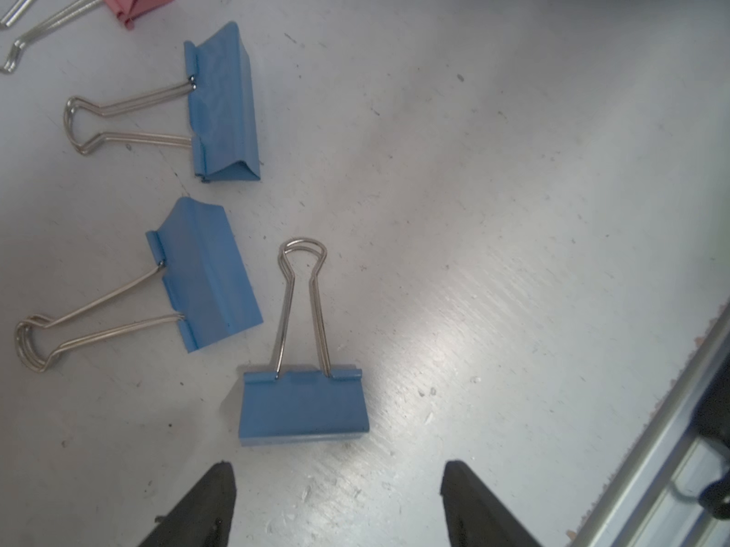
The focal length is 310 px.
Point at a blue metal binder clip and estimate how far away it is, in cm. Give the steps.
Pixel: (207, 283)
Endpoints: (15, 337), (240, 254)
Span in the image = √((240 - 15)² + (337 - 254)²) = 240 px
Actual span ≈ 9.8 cm
Depth = focal length × actual span / span in the image = 310 × 9.8 / 240 = 12.7 cm
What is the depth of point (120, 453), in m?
0.13
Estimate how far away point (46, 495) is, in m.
0.13
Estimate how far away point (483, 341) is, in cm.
14.1
